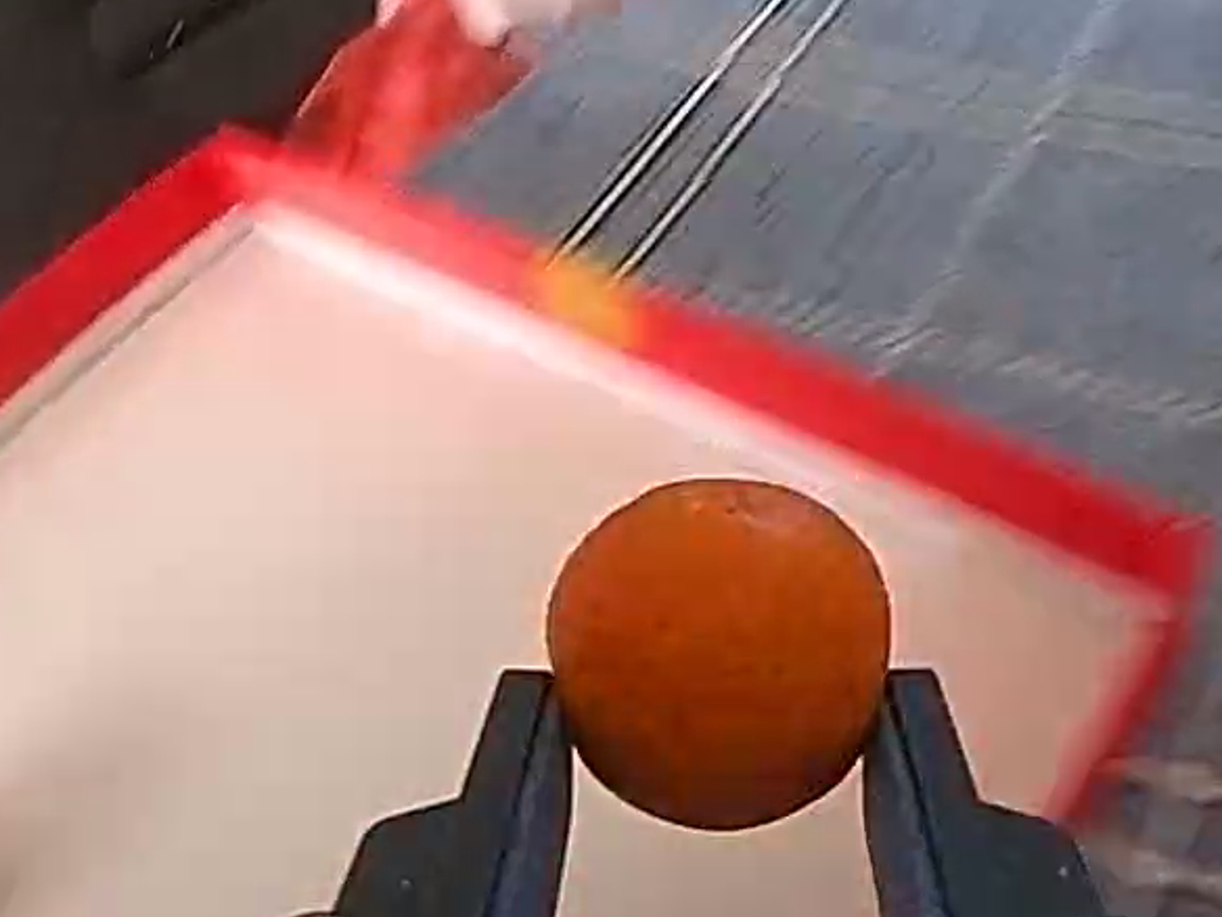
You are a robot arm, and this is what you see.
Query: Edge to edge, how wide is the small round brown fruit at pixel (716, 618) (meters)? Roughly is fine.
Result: I'd put it at 0.03 meters.
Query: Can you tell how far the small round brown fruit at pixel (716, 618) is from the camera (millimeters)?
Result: It's 105 millimeters away.
